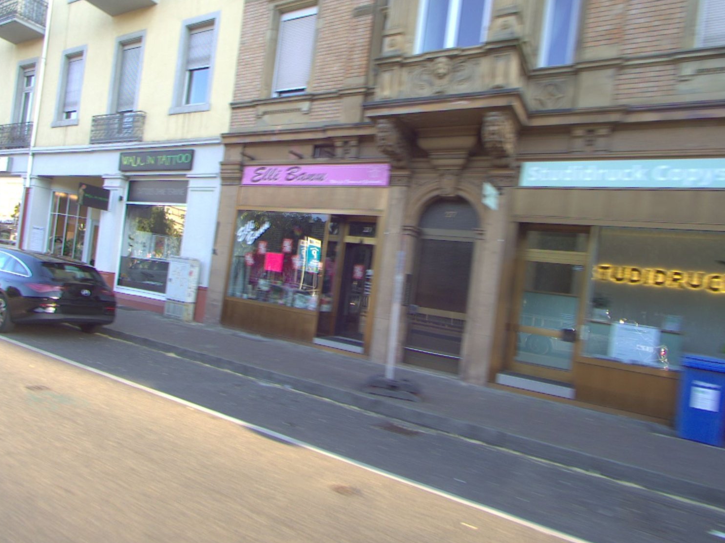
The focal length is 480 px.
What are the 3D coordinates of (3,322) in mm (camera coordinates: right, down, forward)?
(-6050, 821, 7767)

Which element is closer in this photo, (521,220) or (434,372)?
(521,220)

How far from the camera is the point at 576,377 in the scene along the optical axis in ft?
26.2

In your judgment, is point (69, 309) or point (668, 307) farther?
point (668, 307)

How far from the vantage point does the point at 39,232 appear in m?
16.2

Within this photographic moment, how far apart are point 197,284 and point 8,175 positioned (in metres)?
10.8

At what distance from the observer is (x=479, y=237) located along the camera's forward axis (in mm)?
8664

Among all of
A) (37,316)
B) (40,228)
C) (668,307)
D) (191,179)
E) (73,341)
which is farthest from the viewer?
(40,228)

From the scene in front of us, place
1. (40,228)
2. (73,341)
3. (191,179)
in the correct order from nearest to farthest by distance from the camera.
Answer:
(73,341) → (191,179) → (40,228)

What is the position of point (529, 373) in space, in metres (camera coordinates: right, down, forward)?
(2.94, 1.73, 8.60)

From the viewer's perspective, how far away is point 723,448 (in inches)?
249

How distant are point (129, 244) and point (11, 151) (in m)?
6.81

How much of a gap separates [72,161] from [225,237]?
7.32 m

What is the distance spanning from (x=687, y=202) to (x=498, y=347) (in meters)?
3.41

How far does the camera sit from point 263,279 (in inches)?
458

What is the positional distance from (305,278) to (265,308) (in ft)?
4.98

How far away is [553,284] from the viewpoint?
12034 mm

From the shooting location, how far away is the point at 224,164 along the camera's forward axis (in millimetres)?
11545

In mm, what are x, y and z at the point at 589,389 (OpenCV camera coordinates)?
(3515, 1759, 7599)

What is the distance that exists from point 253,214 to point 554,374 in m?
7.64

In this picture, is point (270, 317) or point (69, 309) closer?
point (69, 309)

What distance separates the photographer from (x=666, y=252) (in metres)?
10.3

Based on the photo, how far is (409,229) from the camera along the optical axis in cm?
928
